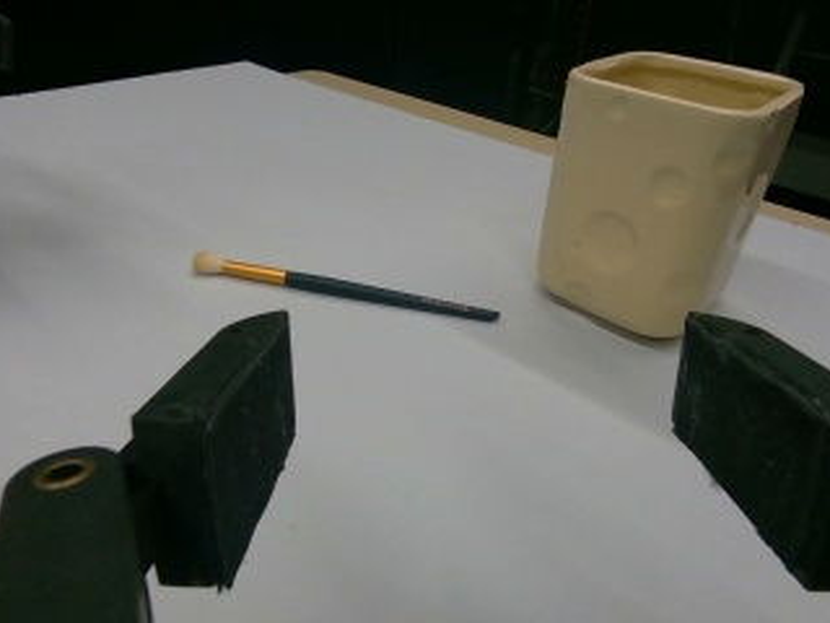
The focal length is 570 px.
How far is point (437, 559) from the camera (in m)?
0.172
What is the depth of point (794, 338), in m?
0.276
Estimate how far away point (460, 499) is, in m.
0.190
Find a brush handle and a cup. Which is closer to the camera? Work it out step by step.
Brush handle: pixel (307, 281), depth ~ 28.3 cm
Cup: pixel (678, 123), depth ~ 20.7 cm
Depths: 20.7 < 28.3
Answer: cup
